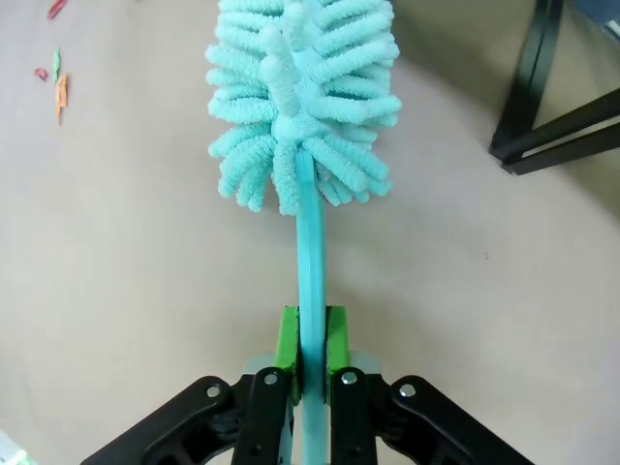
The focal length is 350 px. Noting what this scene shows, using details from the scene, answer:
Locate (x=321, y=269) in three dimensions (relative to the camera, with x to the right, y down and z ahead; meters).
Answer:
(0.004, 0.011, 0.121)

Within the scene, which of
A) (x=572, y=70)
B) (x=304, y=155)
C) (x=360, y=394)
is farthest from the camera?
(x=572, y=70)

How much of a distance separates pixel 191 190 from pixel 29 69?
0.201m

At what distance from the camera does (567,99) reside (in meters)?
0.177

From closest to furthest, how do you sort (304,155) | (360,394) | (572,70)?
(360,394)
(304,155)
(572,70)

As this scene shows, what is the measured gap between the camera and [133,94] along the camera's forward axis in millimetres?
195

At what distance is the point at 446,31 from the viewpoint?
0.591ft

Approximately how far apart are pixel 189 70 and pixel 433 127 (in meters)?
0.151

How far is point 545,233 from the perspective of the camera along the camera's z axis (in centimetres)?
18.3

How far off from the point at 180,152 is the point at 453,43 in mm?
181

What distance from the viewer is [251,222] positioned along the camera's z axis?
19.4 centimetres

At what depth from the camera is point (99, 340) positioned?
205 mm

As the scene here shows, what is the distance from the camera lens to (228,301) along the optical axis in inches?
7.78

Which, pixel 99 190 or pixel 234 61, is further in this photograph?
pixel 99 190

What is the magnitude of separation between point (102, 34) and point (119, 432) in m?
0.299

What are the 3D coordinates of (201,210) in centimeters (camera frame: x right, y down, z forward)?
(-6.3, -1.6, 19.6)

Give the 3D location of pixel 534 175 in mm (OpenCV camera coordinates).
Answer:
(138, -38, 182)

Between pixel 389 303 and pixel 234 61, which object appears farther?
pixel 389 303

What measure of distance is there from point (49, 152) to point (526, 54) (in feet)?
1.112

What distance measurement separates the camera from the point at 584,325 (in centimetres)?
18.3

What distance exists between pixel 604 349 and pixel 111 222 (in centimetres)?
35.7

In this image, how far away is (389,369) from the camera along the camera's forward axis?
0.194 meters

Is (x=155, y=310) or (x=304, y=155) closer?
(x=304, y=155)
